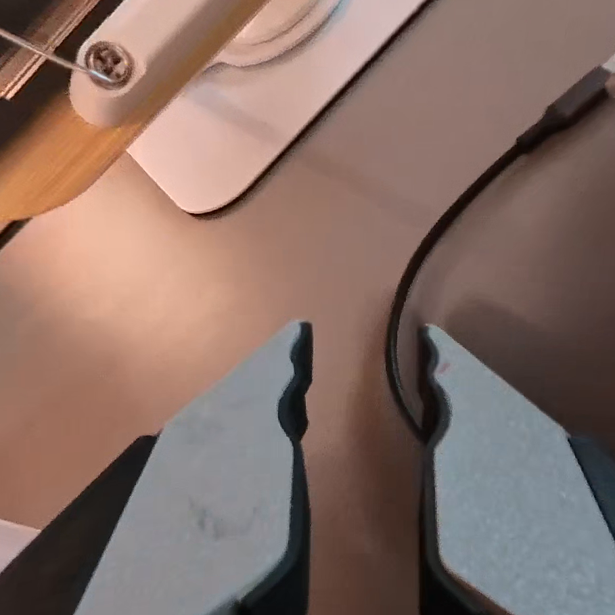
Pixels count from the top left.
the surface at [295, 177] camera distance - 25.4 cm
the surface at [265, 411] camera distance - 9.9 cm
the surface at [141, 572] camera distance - 7.0 cm
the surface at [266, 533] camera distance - 7.4 cm
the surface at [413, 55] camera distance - 25.2 cm
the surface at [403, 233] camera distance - 20.7 cm
